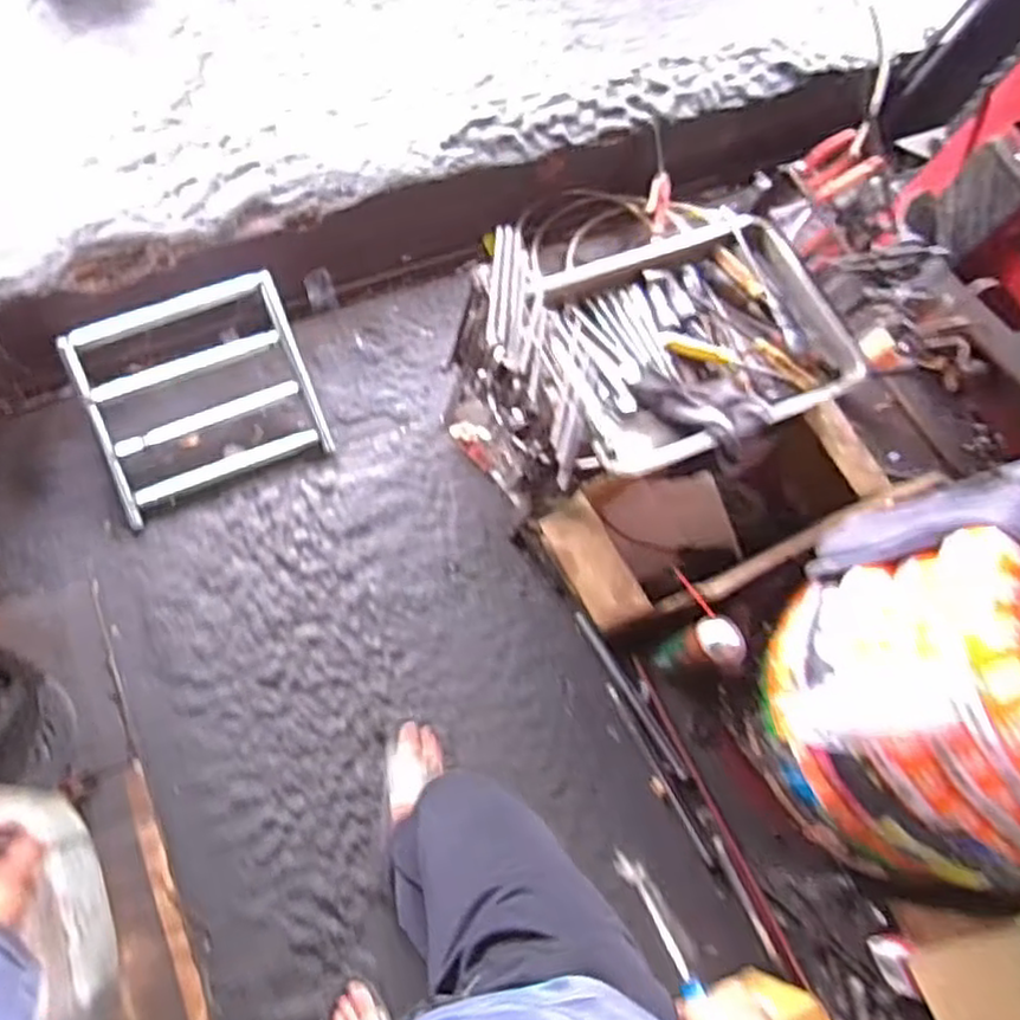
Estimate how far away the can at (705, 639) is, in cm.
124.0
